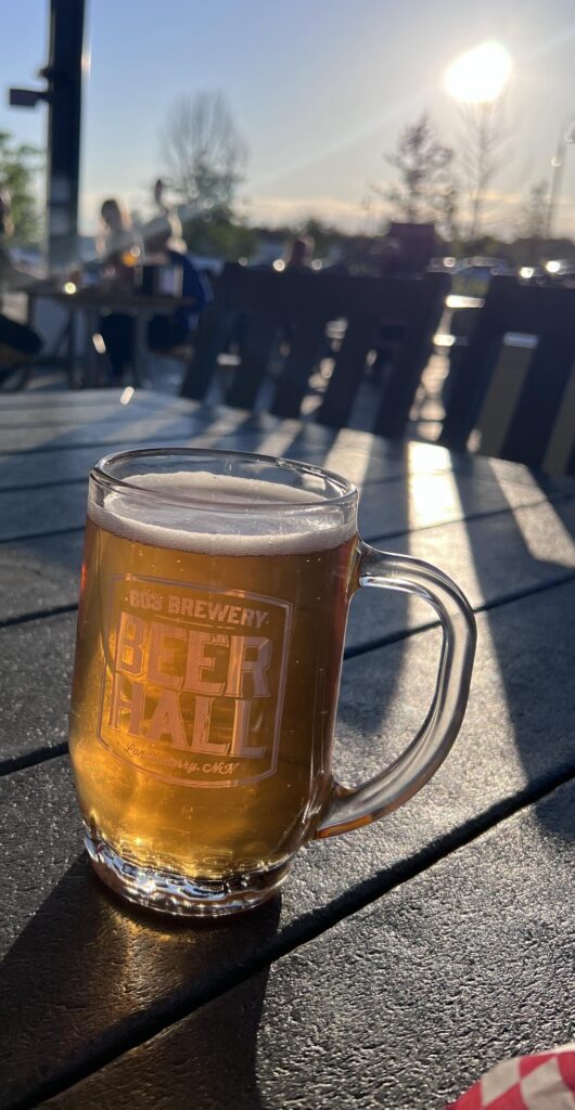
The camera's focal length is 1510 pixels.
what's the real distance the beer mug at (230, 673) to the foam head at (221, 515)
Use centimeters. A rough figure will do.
5 centimeters or so.
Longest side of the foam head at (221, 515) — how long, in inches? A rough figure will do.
Around 3 inches long.
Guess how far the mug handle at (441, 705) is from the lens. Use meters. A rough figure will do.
Looks like 0.49 meters.
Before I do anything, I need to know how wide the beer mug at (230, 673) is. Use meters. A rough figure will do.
I'd put it at 0.15 meters.
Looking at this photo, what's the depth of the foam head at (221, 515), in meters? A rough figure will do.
Depth: 0.47 meters.
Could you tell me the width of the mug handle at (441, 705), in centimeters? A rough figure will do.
Looks like 5 centimeters.
